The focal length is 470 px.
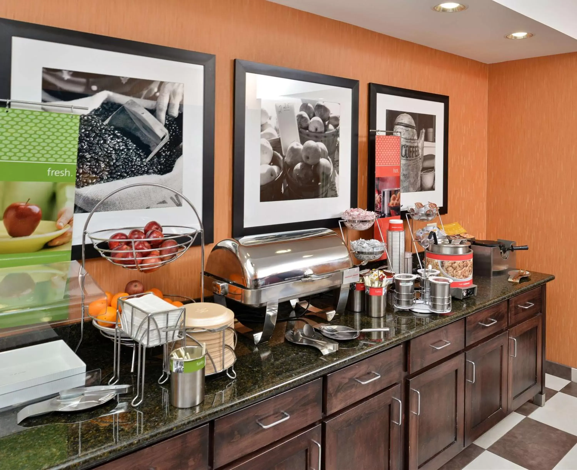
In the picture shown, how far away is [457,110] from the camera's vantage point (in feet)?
10.9

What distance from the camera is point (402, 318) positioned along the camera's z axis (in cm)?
210

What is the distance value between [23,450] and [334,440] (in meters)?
0.99

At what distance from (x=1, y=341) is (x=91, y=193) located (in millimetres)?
572

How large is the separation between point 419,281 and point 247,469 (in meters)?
1.53

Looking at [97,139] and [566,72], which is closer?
[97,139]

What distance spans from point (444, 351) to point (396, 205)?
941mm

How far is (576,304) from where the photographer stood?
3230 mm

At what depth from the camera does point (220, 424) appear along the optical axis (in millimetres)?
1339

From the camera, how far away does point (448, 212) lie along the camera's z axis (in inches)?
130

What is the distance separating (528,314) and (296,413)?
5.99 feet

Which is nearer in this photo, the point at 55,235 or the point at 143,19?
the point at 55,235

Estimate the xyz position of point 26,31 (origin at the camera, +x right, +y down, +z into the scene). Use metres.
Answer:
(-0.85, -0.66, 1.52)

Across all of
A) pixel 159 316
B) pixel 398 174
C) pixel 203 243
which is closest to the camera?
pixel 159 316

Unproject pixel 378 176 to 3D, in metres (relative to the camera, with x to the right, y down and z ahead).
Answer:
(0.51, -0.33, 2.68)

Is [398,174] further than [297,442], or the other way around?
[398,174]

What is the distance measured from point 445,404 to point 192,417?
1.38m

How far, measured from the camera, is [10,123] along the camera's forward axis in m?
1.37

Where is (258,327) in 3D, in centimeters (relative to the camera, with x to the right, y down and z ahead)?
(-12, 36, 185)

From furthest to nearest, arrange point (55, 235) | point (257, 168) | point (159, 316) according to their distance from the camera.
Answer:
1. point (257, 168)
2. point (55, 235)
3. point (159, 316)

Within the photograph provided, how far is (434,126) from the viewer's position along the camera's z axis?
10.1ft

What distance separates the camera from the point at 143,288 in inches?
71.7

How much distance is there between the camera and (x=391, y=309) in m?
2.23
